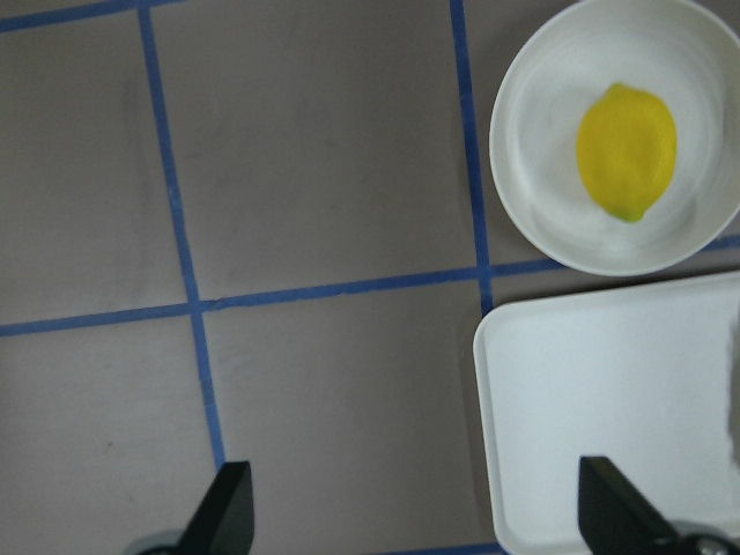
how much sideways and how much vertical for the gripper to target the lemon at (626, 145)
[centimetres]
right 15.4 cm, up 12.3 cm
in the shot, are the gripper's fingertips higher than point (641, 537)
yes
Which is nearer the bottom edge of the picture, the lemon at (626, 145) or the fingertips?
the fingertips
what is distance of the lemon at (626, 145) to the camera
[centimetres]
35.3 cm
